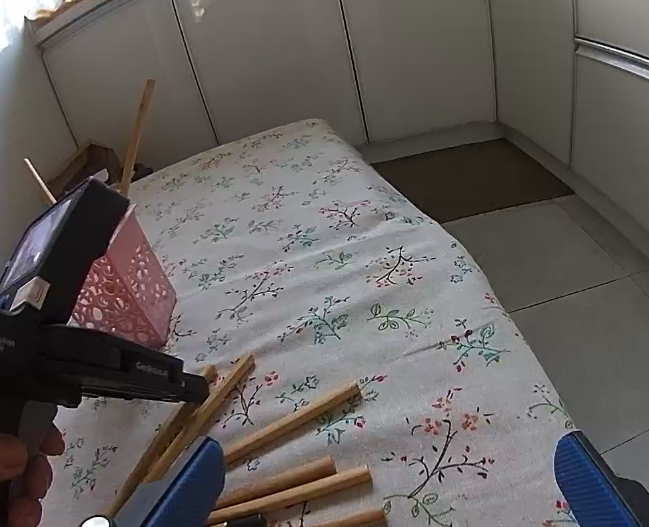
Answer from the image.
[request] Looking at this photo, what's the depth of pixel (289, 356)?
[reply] The camera is 0.274 m from pixel (289, 356).
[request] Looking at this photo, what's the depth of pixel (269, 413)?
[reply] The camera is 0.240 m from pixel (269, 413).
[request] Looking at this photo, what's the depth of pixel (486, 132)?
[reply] The camera is 1.155 m from pixel (486, 132).
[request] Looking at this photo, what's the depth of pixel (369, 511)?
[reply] The camera is 0.169 m from pixel (369, 511).
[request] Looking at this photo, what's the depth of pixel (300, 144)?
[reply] The camera is 0.591 m from pixel (300, 144).
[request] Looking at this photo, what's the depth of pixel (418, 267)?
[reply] The camera is 0.308 m from pixel (418, 267).
